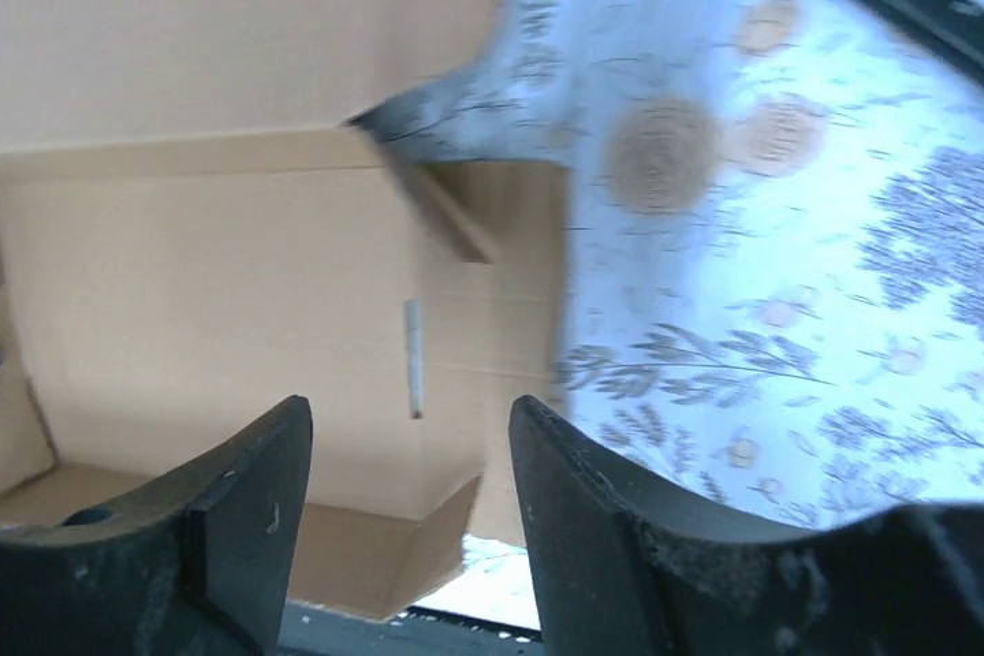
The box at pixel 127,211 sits 23.2 centimeters from the gripper's fingertips.
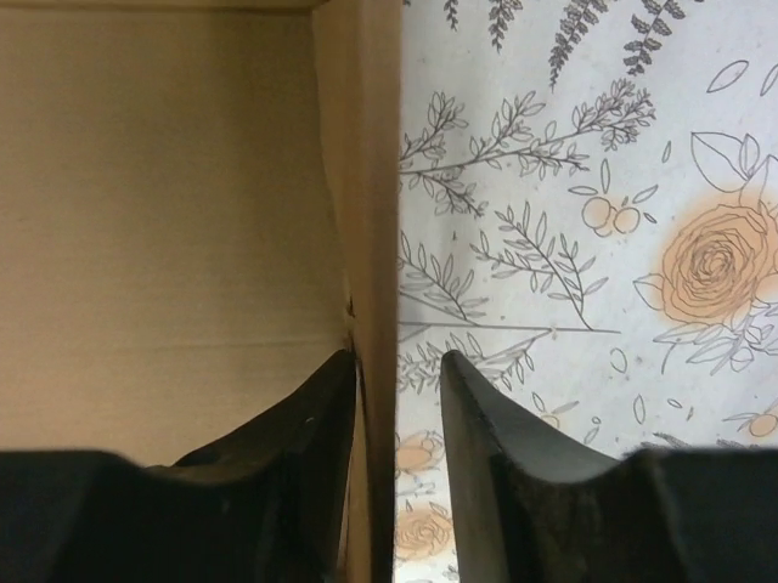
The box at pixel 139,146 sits 8.7 centimeters from the gripper's fingertips.
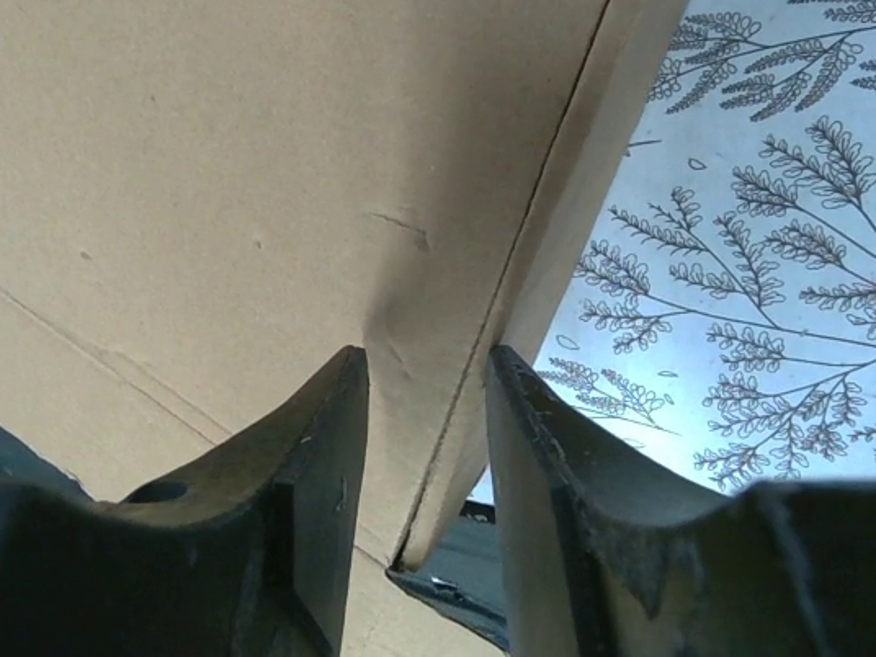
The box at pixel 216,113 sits 6.9 centimeters from the gripper's fingertips.
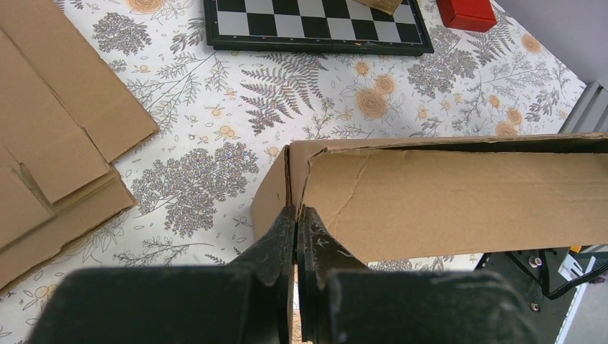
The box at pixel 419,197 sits 8.0 centimeters from the gripper's fingertips.
